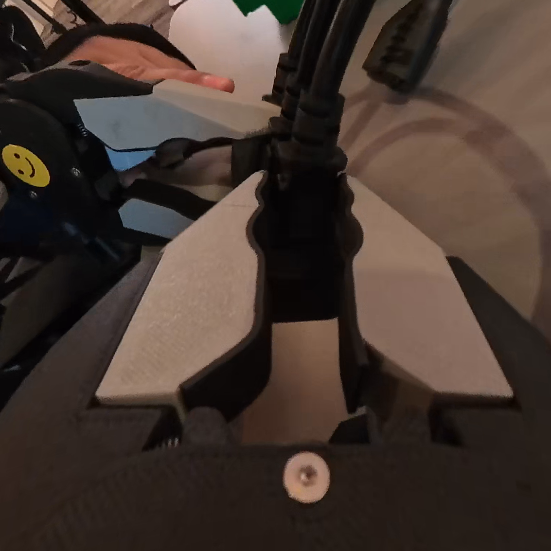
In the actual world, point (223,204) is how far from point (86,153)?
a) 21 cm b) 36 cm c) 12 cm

c

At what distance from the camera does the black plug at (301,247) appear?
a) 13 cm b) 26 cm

a

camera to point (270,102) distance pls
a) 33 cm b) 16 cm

b

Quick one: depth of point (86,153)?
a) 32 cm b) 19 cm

b

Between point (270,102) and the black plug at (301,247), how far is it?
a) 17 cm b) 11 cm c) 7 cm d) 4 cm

c

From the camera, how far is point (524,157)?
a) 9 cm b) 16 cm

b

